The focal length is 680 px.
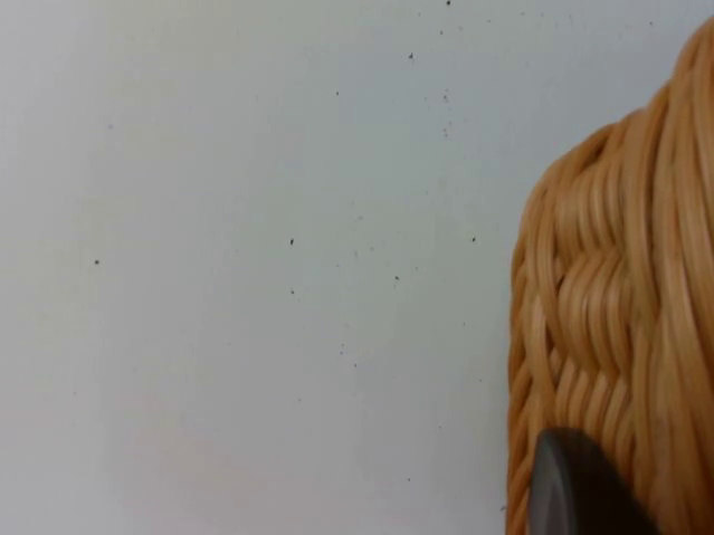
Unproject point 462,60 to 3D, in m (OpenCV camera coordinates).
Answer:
(0.034, -0.066, 0.221)

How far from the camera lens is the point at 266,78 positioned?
0.636ft

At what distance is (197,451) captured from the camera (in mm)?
186

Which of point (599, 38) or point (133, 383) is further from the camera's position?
point (599, 38)

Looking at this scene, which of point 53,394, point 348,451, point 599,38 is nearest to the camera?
point 53,394

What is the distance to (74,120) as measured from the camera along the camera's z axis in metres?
0.17

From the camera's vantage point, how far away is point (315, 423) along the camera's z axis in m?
0.20

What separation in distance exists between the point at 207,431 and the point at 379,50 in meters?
0.12

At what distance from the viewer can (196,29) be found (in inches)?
7.31

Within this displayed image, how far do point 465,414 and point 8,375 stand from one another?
0.442 ft

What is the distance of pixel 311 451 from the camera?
201mm

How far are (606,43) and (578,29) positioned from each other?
13 mm

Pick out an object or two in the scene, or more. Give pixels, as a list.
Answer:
- woven wall [625,313]

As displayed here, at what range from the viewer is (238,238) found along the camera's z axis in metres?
0.19

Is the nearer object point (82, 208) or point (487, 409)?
point (82, 208)

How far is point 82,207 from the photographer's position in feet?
0.57

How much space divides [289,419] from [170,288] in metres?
0.05

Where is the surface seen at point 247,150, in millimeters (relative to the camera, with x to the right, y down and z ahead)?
(-30, -33, 191)
